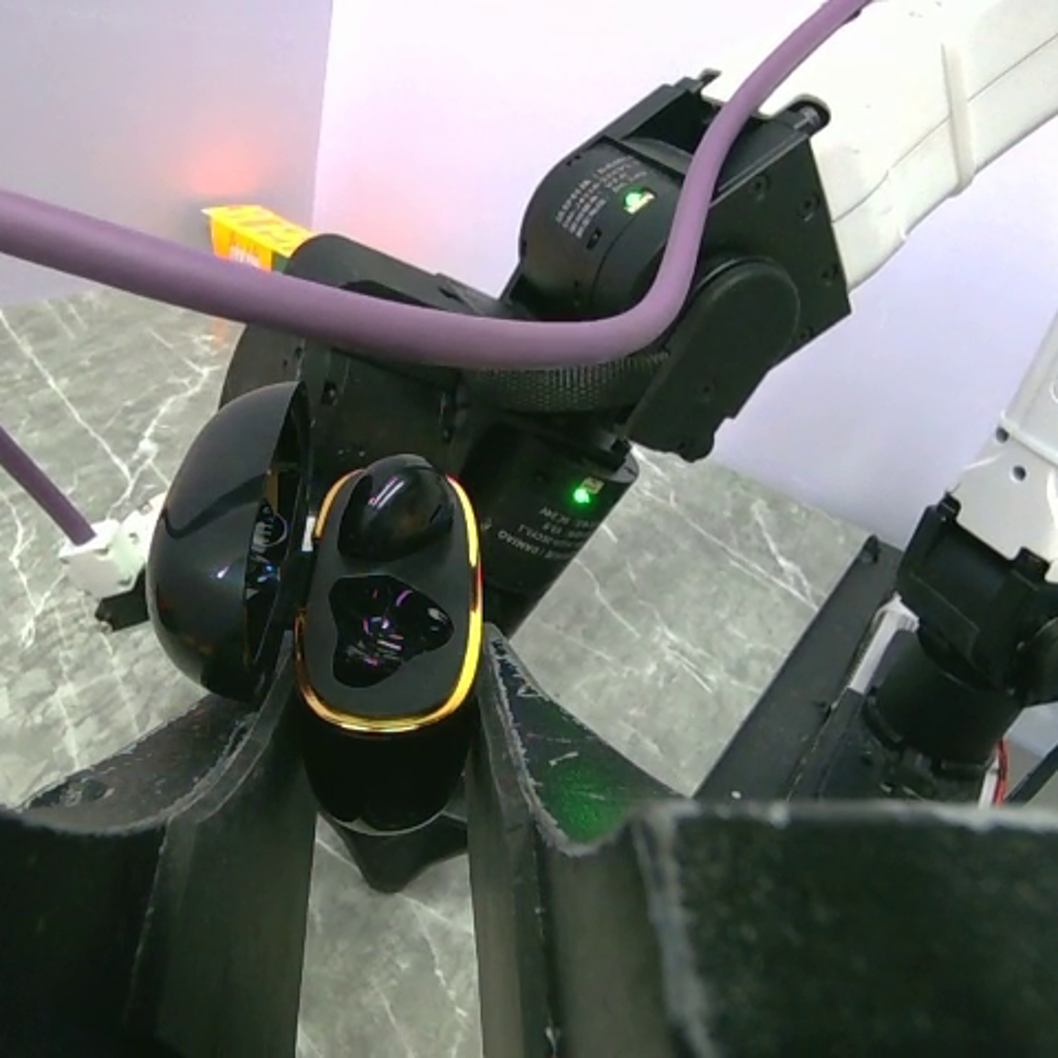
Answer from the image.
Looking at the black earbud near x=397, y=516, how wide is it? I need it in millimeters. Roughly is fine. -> 15 mm
